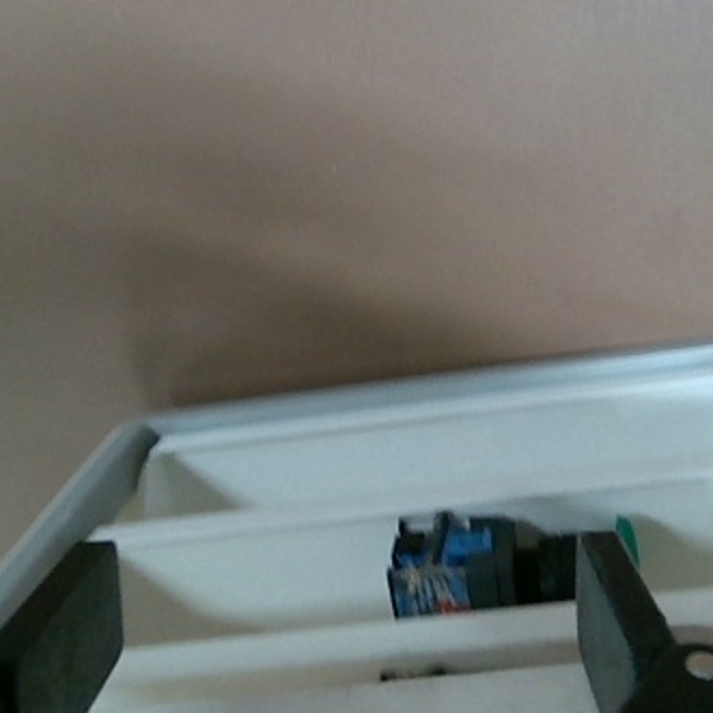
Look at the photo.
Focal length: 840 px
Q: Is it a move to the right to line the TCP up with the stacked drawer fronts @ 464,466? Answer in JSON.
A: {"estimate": true}
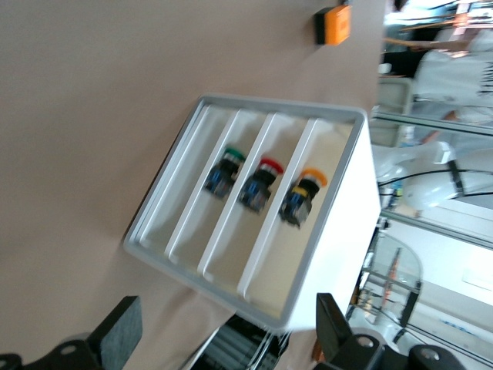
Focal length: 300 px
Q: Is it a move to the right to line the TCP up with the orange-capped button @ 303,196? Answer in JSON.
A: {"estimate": true}
